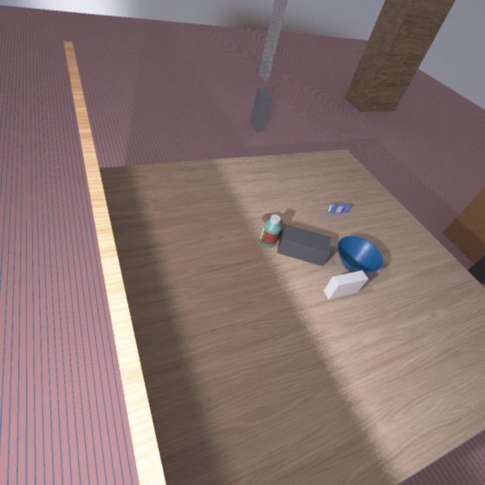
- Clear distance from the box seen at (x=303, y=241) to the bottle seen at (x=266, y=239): 1.1 cm
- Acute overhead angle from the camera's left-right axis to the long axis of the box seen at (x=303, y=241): 12°
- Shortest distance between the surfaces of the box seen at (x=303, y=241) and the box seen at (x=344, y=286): 8.3 cm
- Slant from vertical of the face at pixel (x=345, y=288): 0°
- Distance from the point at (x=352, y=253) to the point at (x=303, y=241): 19.6 cm
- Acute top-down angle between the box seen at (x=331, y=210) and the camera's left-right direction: 12°
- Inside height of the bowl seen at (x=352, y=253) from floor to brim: 5.9 cm
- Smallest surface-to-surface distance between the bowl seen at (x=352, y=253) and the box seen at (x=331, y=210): 17.2 cm
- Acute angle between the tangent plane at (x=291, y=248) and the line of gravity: 0°
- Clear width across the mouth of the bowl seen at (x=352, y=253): 14.2 cm
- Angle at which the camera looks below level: 46°
